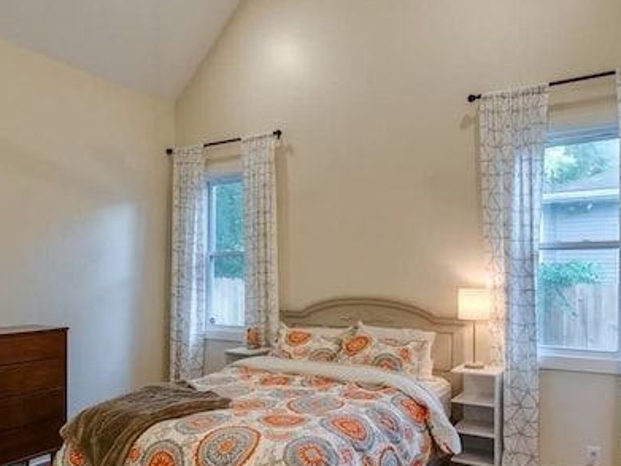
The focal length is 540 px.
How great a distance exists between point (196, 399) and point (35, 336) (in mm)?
1651

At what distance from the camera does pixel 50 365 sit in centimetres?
399

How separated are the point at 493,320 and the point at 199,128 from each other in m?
3.37

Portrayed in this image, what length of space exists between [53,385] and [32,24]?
2.63 m

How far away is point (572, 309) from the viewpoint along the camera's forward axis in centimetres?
338

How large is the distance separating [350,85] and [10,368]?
10.3ft

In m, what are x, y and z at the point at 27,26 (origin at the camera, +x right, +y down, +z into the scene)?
(-2.07, -1.53, 4.21)

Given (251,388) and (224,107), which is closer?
(251,388)

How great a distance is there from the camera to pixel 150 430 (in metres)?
2.58

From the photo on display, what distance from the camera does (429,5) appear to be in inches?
155

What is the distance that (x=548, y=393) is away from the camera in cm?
338

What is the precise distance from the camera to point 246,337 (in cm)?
468

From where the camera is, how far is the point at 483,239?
3.60m

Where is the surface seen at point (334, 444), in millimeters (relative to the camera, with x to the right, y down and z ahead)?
(110, 910, 2337)

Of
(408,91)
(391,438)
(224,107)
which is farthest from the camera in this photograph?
(224,107)

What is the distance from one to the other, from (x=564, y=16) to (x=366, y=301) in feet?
8.02

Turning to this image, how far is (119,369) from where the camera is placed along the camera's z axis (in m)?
5.00

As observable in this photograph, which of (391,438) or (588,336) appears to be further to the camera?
(588,336)

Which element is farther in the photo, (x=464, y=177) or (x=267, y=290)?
(x=267, y=290)

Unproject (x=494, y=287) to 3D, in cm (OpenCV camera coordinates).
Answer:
(123, 36, 348)

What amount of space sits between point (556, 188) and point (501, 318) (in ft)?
3.11

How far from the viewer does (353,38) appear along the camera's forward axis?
435 cm

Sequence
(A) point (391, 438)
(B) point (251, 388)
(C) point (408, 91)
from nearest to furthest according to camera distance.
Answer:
(A) point (391, 438) → (B) point (251, 388) → (C) point (408, 91)
